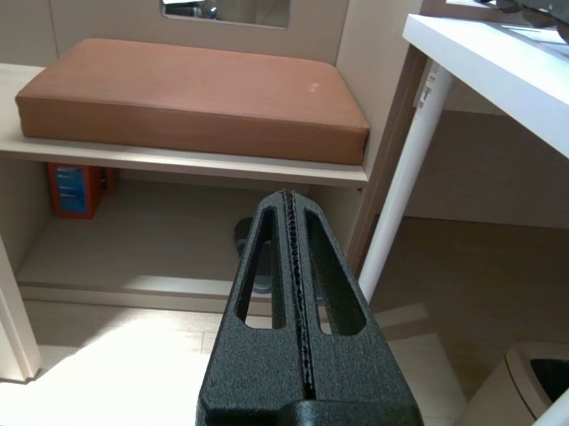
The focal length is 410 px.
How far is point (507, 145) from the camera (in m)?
1.36
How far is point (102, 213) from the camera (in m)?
1.21
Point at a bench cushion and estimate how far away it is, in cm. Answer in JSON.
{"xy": [194, 98], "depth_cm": 81.0}
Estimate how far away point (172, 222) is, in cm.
121.1
